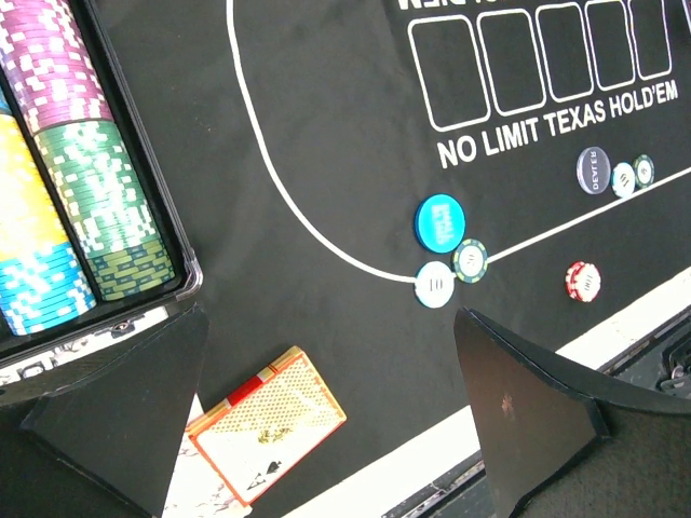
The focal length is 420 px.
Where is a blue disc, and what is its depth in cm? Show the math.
Location: (439, 218)
Opposite edges: (440, 194), (440, 253)
Apparent size = 253 - 194 = 59 px
Actual size ≈ 5.0 cm
Depth = focal length · actual size / apparent size = 420 · 5.0 / 59 = 35.6 cm
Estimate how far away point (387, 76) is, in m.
0.34
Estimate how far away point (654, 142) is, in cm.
50.9
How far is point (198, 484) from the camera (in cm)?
28.9
